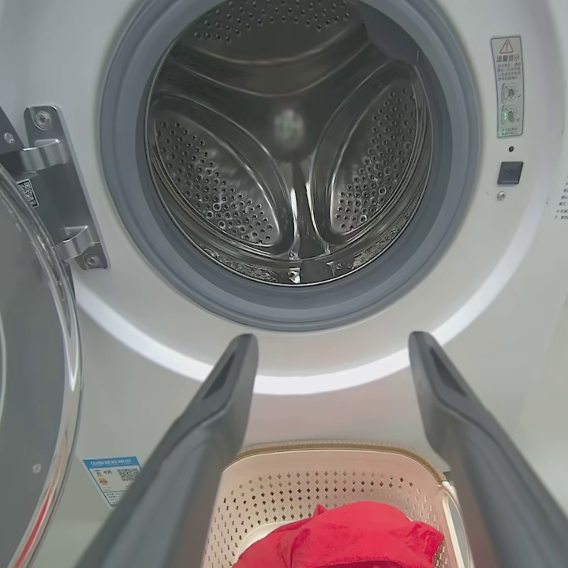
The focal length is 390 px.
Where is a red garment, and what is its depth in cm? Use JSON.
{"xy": [360, 535], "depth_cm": 35.7}
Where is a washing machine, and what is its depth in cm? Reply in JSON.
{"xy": [146, 178], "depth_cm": 33.0}
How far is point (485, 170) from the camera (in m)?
0.35
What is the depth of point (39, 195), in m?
0.27
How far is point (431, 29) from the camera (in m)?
0.29
